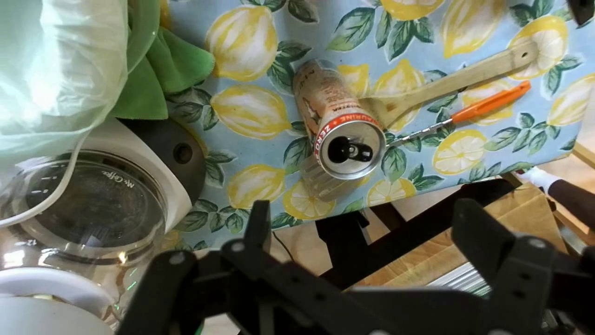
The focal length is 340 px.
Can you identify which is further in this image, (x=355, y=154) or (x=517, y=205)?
(x=517, y=205)

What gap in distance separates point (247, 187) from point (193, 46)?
0.196 m

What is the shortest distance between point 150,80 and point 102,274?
18.0 cm

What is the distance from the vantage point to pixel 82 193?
316 mm

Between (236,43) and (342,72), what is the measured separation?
120 mm

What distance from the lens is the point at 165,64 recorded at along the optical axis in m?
0.328

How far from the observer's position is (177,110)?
383 millimetres

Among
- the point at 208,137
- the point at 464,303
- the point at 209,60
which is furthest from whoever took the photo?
the point at 208,137

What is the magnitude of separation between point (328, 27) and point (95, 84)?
10.10 inches

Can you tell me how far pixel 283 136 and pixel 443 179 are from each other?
25.3 centimetres

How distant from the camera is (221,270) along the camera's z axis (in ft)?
0.365

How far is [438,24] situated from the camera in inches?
14.60

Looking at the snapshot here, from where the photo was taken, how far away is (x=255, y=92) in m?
0.383

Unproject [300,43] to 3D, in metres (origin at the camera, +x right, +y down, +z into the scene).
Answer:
(0.000, -0.132, 0.358)

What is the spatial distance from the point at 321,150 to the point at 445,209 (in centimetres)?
36.5

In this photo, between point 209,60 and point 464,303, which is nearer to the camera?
point 464,303

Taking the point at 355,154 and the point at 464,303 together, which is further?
the point at 355,154

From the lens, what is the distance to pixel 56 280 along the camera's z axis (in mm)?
251

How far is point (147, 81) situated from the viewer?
0.315 meters

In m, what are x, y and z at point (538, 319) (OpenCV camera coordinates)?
(0.052, 0.033, 0.074)

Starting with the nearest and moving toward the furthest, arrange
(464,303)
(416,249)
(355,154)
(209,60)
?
(464,303) → (355,154) → (209,60) → (416,249)

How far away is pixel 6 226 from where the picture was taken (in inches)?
9.96

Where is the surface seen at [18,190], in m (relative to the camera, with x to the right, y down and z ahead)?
(-0.239, 0.017, 0.291)
